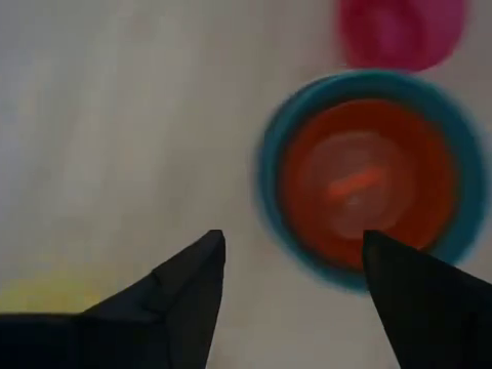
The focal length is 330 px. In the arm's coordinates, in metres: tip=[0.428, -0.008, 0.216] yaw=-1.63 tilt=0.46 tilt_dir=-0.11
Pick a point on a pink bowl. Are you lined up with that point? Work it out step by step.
Pink bowl: at (400, 34)
Spot straight below the gripper: (277, 235)
Error right in the picture ~ 0.130 m
Error up in the picture ~ 0.200 m
Picture right, in the arm's axes = (cos(yaw), sin(yaw)) = (cos(-1.63), sin(-1.63)) = (-0.059, -0.998)
Picture up, in the arm's axes = (-sin(yaw), cos(yaw)) = (0.998, -0.059)
Move = error right * picture right + error up * picture up = 0.130 * (-0.059, -0.998) + 0.200 * (0.998, -0.059) = (0.192, -0.142) m
Target = tip + move = (0.428, -0.008) + (0.192, -0.142) = (0.620, -0.150) m
Length of the move = sqrt(0.192**2 + (-0.142)**2) = 0.239 m
Lined up (within 0.02 m)? 0.239 >= 0.02, so no
